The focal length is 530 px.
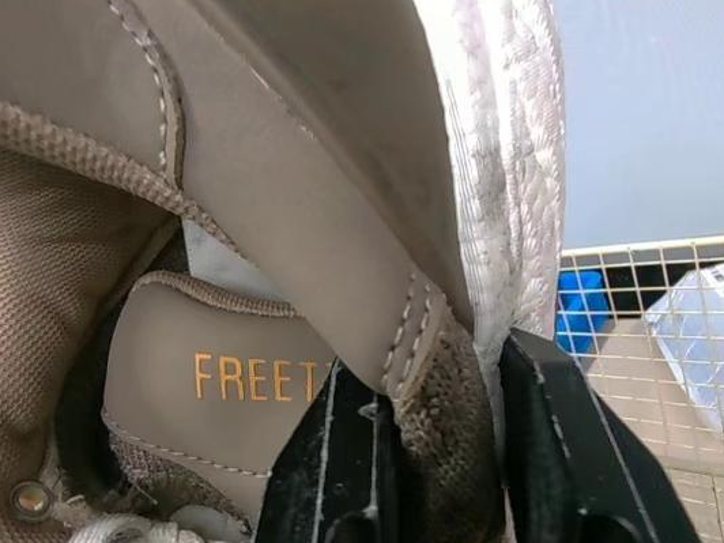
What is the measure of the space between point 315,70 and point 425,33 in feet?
0.066

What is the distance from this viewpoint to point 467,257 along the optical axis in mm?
76

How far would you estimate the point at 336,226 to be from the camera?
65 millimetres

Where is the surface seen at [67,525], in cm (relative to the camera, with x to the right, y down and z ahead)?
(-6.1, 5.3, 11.0)

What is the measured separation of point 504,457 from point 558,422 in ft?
0.053

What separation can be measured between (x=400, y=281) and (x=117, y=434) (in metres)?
0.082

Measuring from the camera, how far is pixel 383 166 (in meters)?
0.068

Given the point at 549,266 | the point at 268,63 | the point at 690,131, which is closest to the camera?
the point at 268,63

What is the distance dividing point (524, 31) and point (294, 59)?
0.041m

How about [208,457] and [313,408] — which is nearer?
[313,408]

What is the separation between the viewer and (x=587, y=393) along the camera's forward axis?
0.067 meters

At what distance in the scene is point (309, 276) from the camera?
0.067 meters

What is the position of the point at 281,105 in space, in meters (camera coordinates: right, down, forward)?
(-0.010, -0.019, 0.064)

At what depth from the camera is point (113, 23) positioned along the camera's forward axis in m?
0.066

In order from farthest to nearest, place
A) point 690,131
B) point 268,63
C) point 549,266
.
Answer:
point 690,131 > point 549,266 > point 268,63

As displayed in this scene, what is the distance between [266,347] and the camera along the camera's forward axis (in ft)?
0.346

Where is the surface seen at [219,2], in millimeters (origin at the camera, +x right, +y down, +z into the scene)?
(-17, -32, 64)

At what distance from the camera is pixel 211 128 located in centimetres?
6.7

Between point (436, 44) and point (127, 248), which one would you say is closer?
point (436, 44)

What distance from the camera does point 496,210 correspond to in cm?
7.9

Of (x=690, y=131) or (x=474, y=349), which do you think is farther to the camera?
(x=690, y=131)

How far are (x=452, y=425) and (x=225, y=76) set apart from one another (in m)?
0.052

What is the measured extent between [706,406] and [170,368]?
431 millimetres
